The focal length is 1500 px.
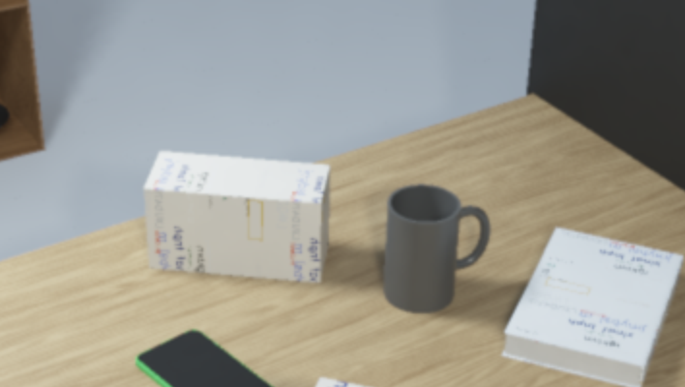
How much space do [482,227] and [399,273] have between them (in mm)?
94

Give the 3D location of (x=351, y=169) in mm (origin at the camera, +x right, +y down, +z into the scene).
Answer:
(10, -26, 1618)

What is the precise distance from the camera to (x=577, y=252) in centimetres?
144.3

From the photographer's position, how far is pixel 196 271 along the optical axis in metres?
1.447

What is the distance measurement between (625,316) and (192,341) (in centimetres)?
39.4

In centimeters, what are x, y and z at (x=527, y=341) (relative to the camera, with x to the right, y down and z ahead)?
(16.5, 13.2, 133.0)

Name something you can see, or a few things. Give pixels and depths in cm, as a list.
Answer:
- mug [426,246]: 135.8 cm
- book [595,308]: 136.5 cm
- box [238,217]: 140.8 cm

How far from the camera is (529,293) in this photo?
4.541 ft

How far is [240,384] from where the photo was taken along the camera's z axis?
1.293 m

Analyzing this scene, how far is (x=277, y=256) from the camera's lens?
142.6 cm

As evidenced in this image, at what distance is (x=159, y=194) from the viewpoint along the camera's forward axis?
4.609 feet

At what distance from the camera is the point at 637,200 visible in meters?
1.577

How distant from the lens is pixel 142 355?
132.4cm
